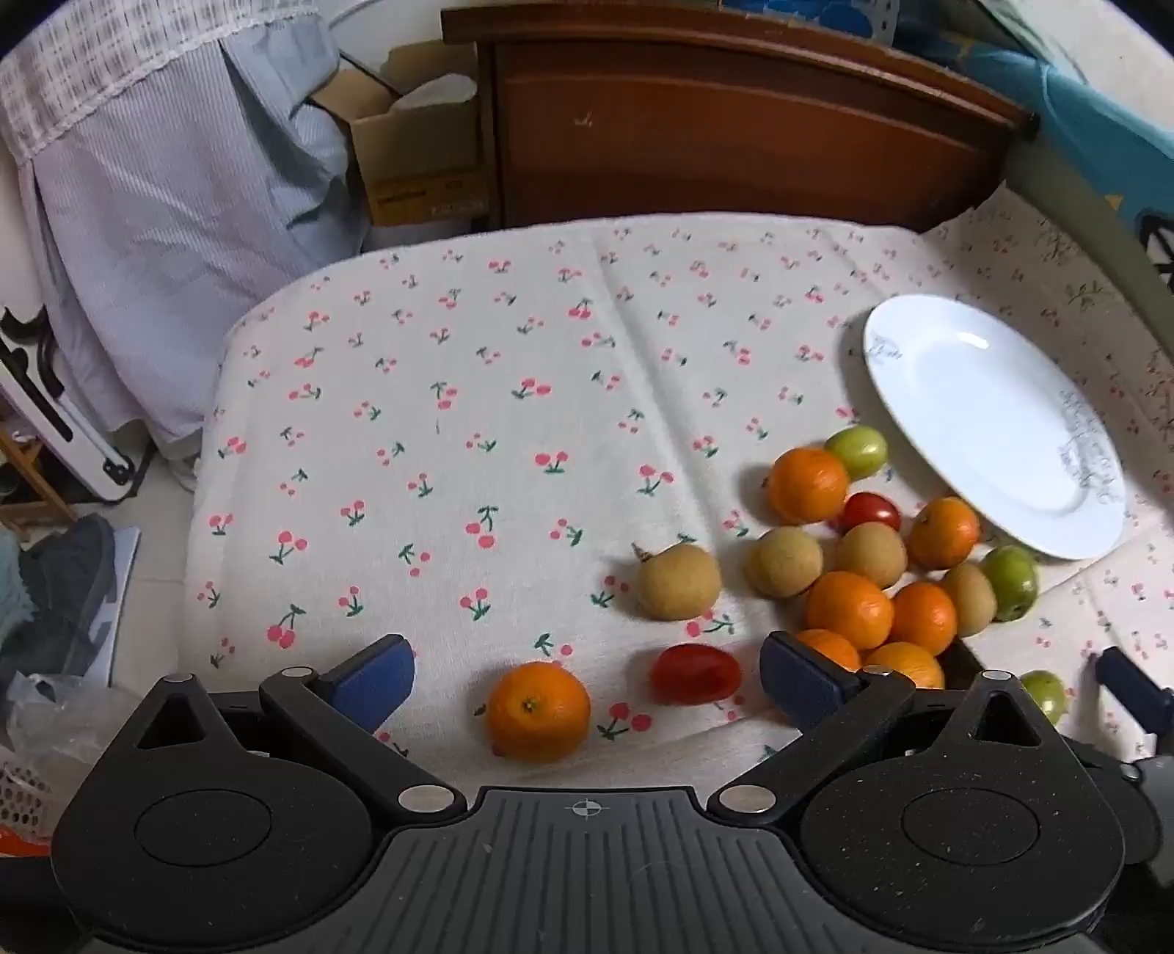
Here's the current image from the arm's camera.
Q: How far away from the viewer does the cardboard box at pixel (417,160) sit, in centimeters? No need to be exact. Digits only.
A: 45
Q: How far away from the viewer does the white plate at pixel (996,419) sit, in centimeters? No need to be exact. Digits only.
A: 26
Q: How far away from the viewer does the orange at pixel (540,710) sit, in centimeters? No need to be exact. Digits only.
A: 15
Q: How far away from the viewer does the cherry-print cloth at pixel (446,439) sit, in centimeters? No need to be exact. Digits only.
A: 24
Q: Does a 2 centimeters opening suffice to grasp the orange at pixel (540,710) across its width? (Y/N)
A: N
